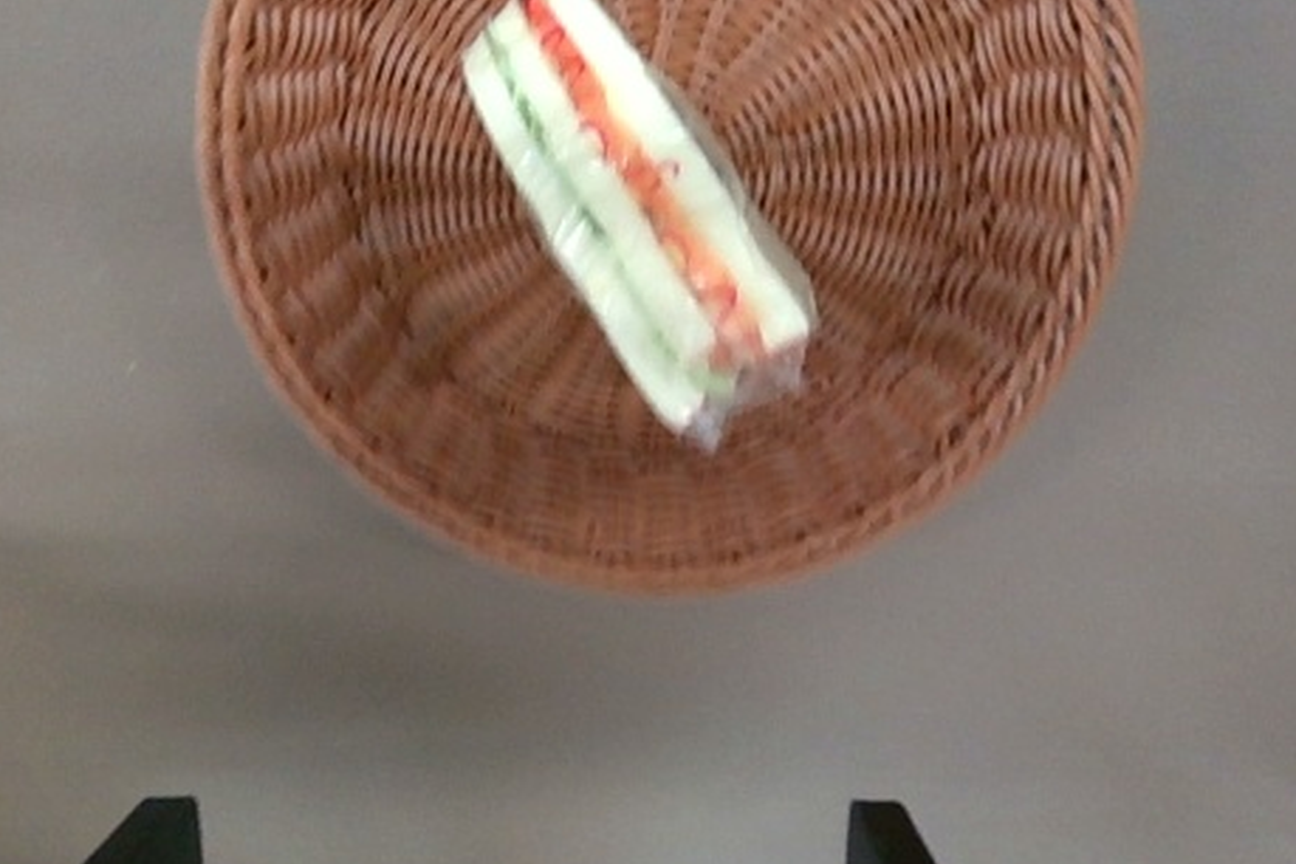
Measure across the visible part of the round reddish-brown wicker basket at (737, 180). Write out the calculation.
Physical size: about 28.7 cm
Edges: (204, 180), (1133, 180)
Apparent size = 1133 - 204 = 929 px
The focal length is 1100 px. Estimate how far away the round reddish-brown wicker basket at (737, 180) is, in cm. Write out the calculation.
Depth = focal length * physical size / apparent size = 1100 * 28.7 / 929 = 34.0 cm
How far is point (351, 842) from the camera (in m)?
0.536
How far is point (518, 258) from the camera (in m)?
0.392
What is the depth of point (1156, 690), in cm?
48.5
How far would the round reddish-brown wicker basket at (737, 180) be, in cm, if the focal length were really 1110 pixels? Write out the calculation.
Depth = focal length * physical size / apparent size = 1110 * 28.7 / 929 = 34.3 cm
